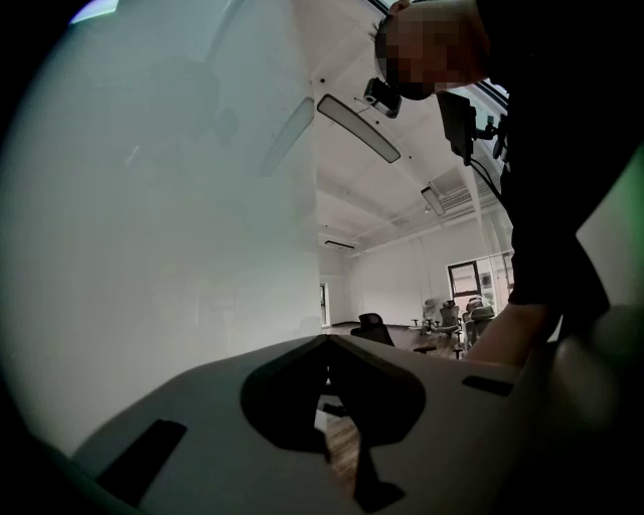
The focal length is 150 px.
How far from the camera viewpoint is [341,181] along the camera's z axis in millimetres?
3282

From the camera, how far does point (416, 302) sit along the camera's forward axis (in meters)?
3.846

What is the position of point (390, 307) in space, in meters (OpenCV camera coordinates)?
(2.056, 1.514, 4.361)

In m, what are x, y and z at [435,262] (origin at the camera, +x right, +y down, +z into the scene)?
(3.103, 0.100, 3.711)

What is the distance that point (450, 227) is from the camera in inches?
138.12

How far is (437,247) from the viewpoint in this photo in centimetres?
372.9

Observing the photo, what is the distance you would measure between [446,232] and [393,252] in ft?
5.577

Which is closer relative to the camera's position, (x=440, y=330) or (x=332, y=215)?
(x=440, y=330)

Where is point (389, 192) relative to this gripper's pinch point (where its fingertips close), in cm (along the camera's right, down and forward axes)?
(167.3, -174.7, 343.6)

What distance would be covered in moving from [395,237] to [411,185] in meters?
1.711

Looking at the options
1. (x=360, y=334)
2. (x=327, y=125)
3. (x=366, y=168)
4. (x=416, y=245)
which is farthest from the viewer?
(x=416, y=245)

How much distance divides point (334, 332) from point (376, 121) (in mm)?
5334

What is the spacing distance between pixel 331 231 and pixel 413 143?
3335 mm

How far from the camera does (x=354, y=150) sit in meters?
2.544

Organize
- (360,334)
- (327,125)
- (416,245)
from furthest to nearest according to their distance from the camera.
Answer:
(416,245) → (327,125) → (360,334)

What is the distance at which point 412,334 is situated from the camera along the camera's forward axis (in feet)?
10.713

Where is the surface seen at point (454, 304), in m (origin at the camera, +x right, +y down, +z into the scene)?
(3.141, 1.111, 2.935)

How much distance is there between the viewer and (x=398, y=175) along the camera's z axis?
3.037 metres

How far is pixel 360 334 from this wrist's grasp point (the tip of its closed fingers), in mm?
1630

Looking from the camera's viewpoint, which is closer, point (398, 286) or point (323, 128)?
point (323, 128)

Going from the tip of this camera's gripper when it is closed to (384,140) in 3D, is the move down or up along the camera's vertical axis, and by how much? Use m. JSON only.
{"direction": "up", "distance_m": 1.604}

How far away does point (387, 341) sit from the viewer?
156.8 centimetres

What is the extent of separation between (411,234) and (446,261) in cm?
125.5

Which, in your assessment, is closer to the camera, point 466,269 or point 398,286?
point 466,269

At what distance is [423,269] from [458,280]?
3.355ft

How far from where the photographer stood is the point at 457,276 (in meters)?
3.311
